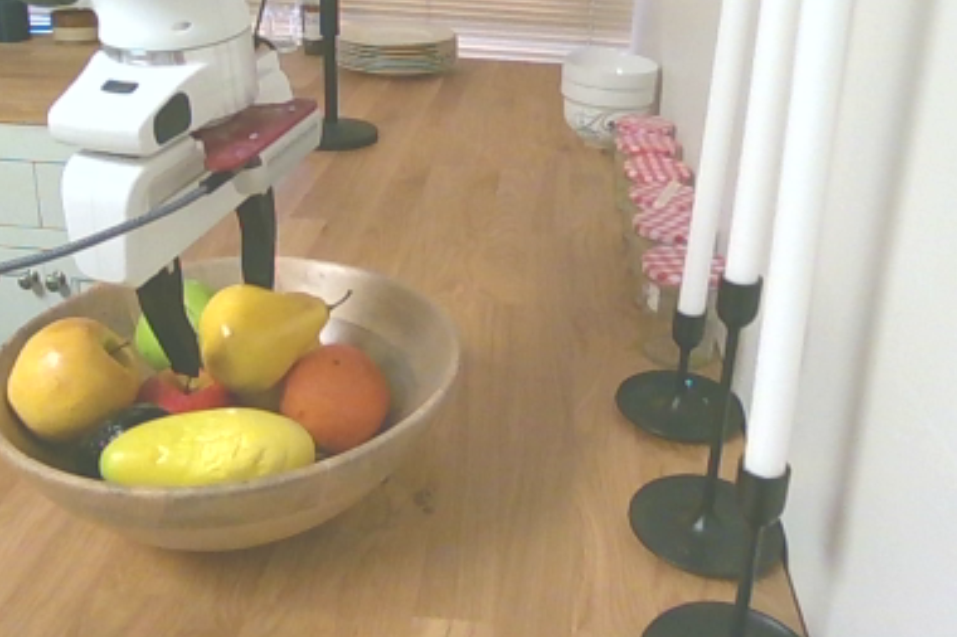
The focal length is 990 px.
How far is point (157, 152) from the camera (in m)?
0.55
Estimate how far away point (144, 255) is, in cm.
56.4
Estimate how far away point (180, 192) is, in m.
0.59
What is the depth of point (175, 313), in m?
0.61
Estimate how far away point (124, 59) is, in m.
0.56
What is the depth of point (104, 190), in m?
0.54
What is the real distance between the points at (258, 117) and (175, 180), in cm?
9.1
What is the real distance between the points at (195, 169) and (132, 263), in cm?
7.5
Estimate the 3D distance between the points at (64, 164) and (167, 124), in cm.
6.2
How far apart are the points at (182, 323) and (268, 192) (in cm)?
11.6
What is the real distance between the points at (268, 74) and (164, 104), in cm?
12.8
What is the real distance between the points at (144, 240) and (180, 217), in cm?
3.2
